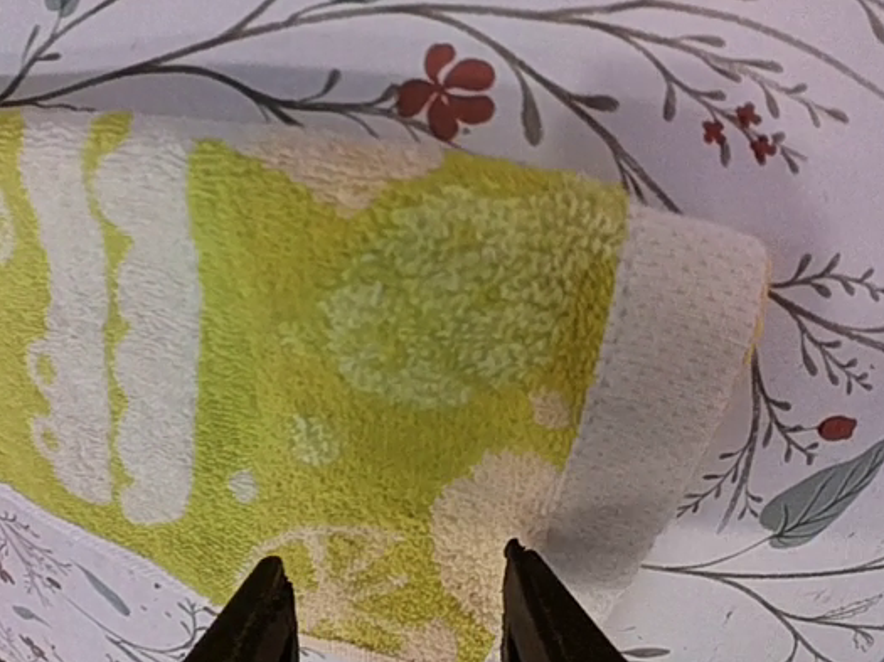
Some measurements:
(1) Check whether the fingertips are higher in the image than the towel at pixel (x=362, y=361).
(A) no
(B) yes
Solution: (A)
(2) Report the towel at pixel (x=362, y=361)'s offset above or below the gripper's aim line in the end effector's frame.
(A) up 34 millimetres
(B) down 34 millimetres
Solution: (A)
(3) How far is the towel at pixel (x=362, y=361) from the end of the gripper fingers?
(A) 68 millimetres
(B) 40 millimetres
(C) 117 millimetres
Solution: (B)
